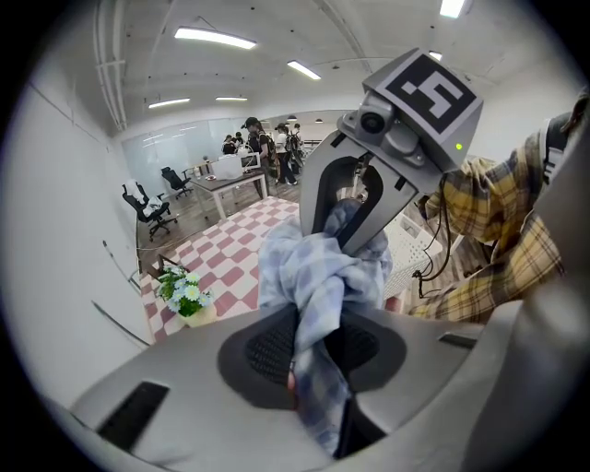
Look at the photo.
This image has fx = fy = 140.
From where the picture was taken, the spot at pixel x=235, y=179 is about 1.60 meters away.
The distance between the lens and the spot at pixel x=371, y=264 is 0.11 meters.
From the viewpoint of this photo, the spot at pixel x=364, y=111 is 0.08 meters away.
